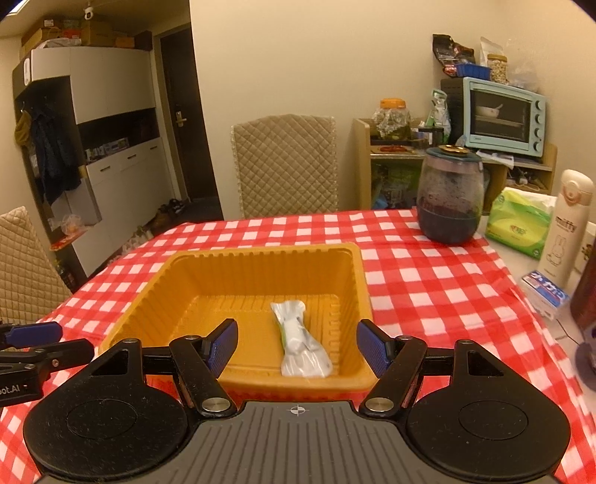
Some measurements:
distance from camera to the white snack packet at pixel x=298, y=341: 27 cm
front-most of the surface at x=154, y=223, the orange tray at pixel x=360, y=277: The orange tray at pixel x=360, y=277
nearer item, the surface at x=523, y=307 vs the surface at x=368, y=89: The surface at x=523, y=307
